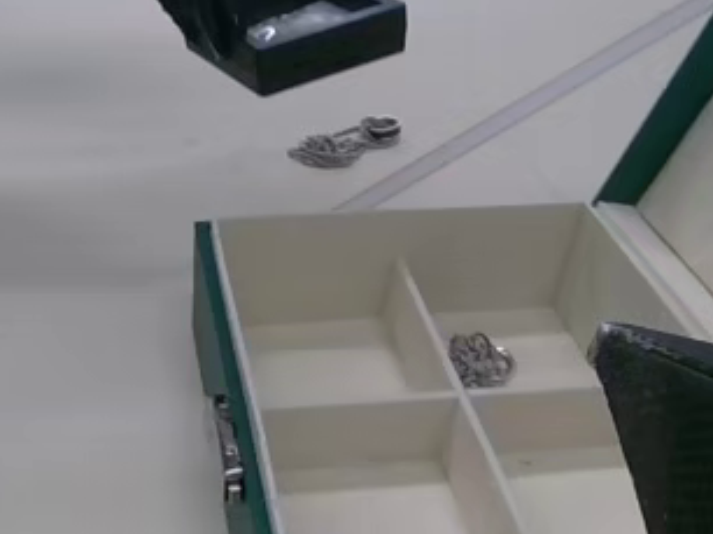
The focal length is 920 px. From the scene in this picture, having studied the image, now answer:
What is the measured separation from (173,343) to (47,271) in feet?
0.247

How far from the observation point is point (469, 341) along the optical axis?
0.384m

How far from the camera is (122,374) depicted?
360mm

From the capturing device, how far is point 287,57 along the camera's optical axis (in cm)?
34.1

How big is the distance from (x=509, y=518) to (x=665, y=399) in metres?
0.209

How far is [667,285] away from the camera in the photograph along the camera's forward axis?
356 mm

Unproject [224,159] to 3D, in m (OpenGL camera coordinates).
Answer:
(-0.073, 0.059, -0.501)

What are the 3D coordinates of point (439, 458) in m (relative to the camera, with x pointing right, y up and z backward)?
(0.029, -0.069, -0.336)

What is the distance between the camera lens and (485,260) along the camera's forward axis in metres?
0.395

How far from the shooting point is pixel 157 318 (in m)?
0.390

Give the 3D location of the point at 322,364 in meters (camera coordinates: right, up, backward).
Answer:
(-0.015, -0.040, -0.373)

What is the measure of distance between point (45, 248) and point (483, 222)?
201 mm

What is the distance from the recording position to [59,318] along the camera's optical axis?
1.251ft

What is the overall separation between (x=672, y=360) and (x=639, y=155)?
1.033 feet

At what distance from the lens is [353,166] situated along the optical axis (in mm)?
513

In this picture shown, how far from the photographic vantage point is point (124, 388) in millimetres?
355
